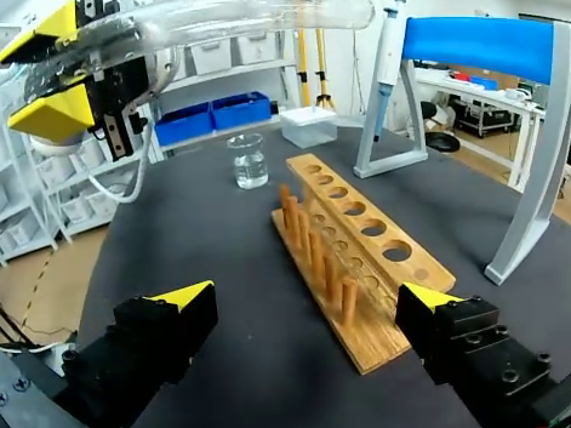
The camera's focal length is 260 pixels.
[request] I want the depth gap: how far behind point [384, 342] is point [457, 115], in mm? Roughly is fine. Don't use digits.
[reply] Two thousand three hundred fifty-one millimetres
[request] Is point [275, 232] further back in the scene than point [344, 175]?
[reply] No
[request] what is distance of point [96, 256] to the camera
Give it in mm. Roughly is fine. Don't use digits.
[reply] One thousand five hundred fifty-five millimetres
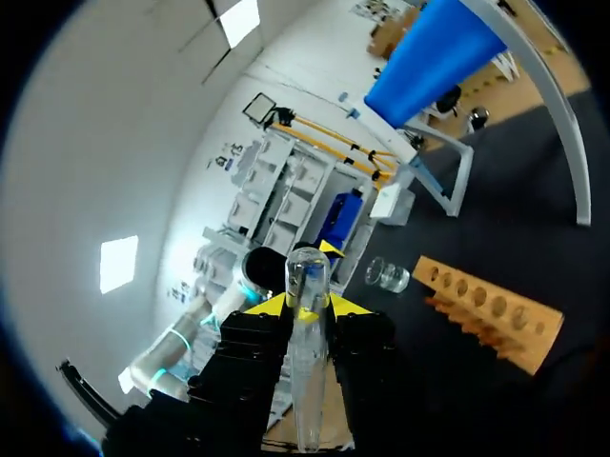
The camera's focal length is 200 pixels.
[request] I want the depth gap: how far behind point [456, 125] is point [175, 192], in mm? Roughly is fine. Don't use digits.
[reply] Eight hundred five millimetres
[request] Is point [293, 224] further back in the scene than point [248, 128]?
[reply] No
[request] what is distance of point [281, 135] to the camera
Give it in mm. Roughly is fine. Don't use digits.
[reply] One thousand seven hundred ninety-seven millimetres
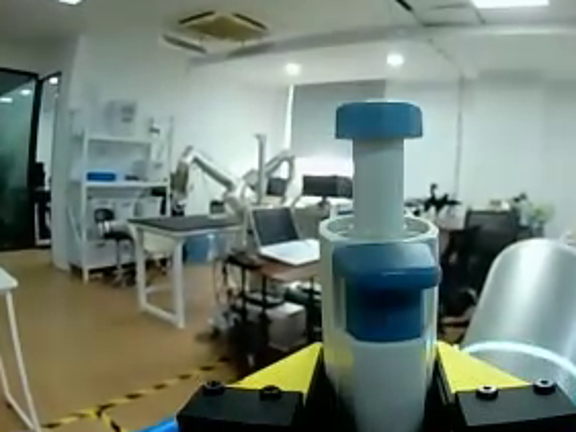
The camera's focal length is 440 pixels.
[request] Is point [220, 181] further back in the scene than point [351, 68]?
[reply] No
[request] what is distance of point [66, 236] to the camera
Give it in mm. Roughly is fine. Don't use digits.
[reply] Four thousand four hundred seventy-four millimetres
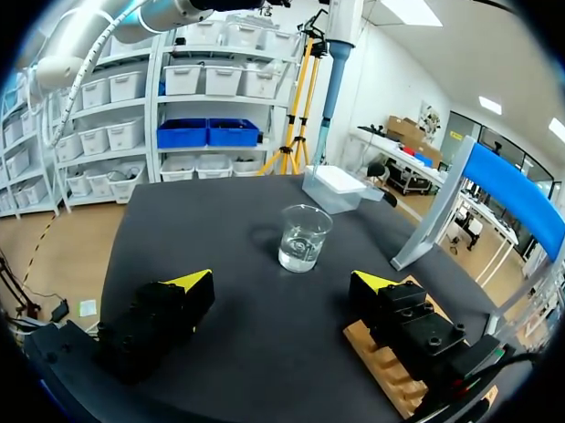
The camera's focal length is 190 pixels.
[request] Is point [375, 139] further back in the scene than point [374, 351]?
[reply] Yes
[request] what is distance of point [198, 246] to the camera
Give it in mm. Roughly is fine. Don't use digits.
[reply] Two hundred eighty millimetres
